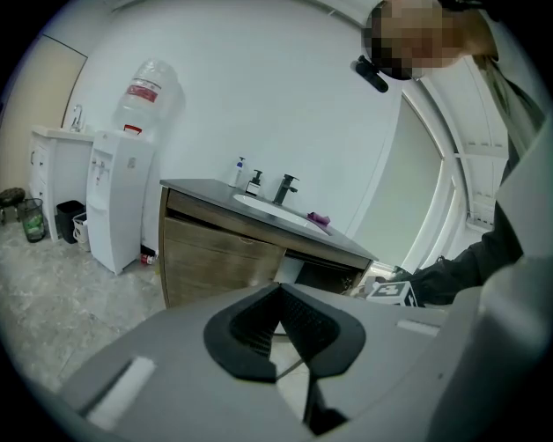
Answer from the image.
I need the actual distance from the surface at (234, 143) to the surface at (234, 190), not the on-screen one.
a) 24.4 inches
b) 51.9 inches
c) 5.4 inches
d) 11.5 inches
d

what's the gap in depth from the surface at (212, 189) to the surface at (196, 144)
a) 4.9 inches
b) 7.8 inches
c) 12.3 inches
b

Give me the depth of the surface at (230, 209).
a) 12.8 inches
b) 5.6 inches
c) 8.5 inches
a

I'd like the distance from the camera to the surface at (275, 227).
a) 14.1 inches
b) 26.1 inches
a

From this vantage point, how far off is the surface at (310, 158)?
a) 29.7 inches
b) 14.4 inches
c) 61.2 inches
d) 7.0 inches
a

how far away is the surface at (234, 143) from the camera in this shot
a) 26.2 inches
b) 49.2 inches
a

